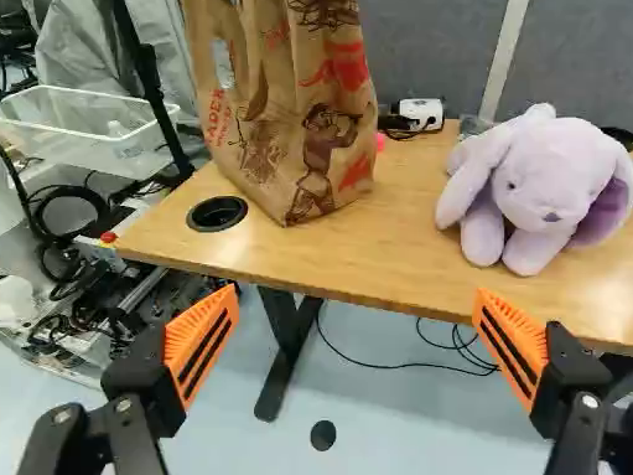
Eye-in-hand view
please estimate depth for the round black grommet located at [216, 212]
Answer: About 19.9in
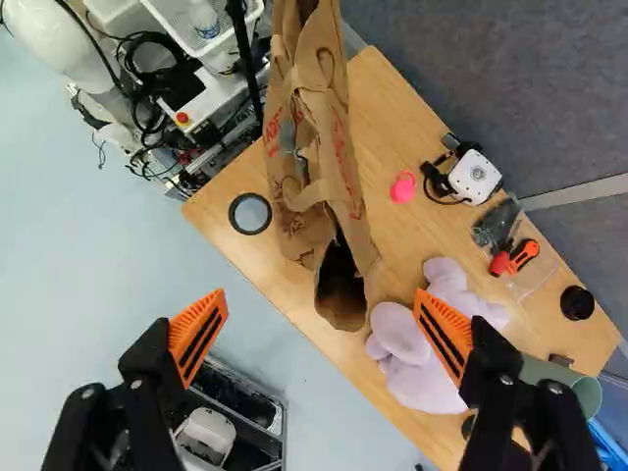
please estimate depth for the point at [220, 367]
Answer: About 44.5in
